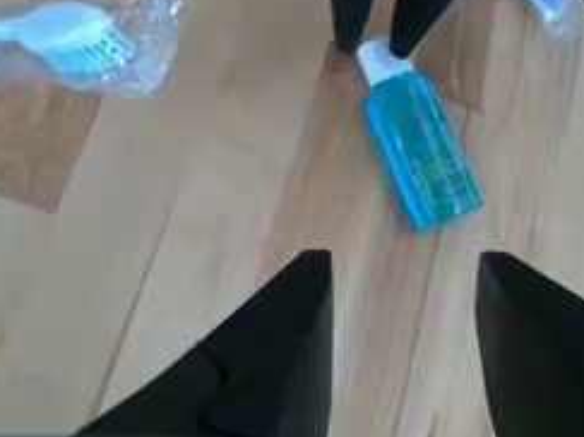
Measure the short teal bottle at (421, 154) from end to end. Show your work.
True span ≈ 9.2 cm
Opposite edges: (373, 41), (450, 220)
Apparent span = √((450 − 373)² + (220 − 41)²) = 195 px
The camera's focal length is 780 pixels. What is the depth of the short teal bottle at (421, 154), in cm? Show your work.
Distance = focal length × true span ÷ apparent span = 780 × 9.2 ÷ 195 = 36.8 cm
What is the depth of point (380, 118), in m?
0.357
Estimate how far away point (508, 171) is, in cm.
38.5
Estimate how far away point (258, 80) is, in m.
0.360
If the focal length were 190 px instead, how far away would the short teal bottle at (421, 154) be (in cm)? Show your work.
Distance = focal length × true span ÷ apparent span = 190 × 9.2 ÷ 195 = 9.0 cm
